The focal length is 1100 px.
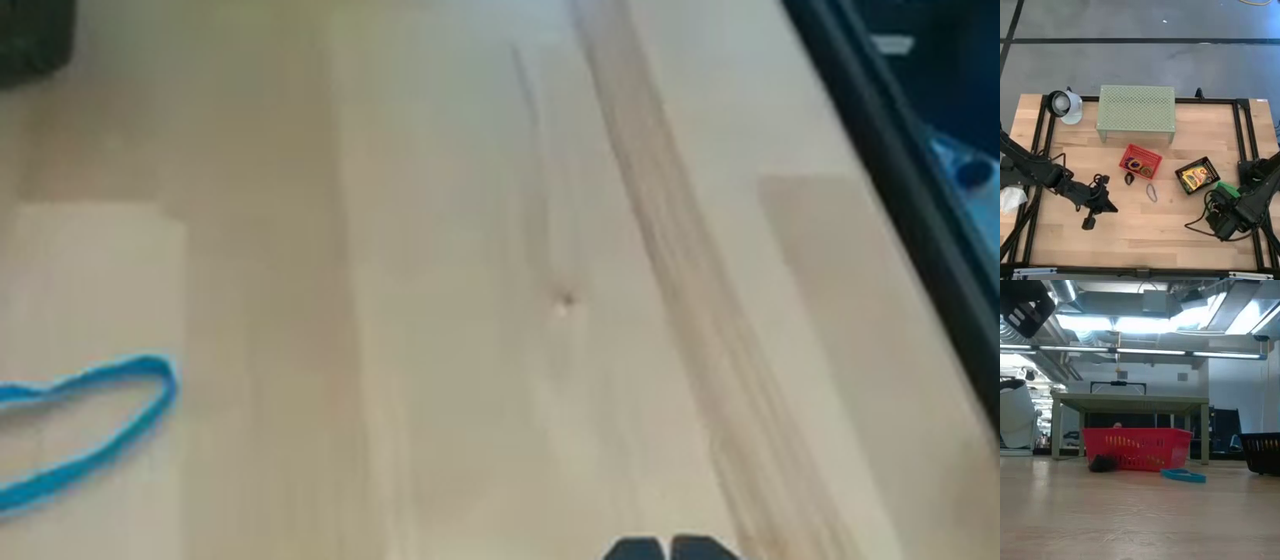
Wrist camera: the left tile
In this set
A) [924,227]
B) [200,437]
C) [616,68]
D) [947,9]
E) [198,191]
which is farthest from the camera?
[947,9]

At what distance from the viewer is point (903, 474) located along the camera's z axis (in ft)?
1.006

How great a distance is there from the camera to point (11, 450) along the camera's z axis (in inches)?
10.86

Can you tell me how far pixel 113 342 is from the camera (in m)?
0.302

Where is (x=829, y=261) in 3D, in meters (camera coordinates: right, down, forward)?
(0.110, -0.006, 0.363)

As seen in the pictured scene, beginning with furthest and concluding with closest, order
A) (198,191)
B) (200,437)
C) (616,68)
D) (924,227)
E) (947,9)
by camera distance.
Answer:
(947,9)
(616,68)
(924,227)
(198,191)
(200,437)

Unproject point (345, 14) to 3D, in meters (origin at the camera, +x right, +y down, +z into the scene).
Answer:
(-0.055, -0.095, 0.414)

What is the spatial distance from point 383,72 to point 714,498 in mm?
193

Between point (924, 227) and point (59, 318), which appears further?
point (924, 227)

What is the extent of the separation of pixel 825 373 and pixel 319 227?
0.161 meters

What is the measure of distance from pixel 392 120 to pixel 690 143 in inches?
4.11

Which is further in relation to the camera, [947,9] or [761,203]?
[947,9]

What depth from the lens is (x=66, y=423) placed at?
283 mm

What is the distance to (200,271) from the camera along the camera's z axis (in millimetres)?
323

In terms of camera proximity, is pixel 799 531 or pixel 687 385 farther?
pixel 687 385

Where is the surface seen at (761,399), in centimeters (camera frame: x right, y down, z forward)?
(7.7, 3.6, 31.8)

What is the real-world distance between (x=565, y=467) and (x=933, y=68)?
561mm

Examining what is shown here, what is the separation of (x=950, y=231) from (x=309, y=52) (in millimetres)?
233

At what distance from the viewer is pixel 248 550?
265mm

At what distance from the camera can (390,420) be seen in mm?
296

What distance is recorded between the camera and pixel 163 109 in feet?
1.205

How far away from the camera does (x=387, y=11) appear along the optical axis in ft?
1.370

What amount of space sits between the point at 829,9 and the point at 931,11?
11.29 inches
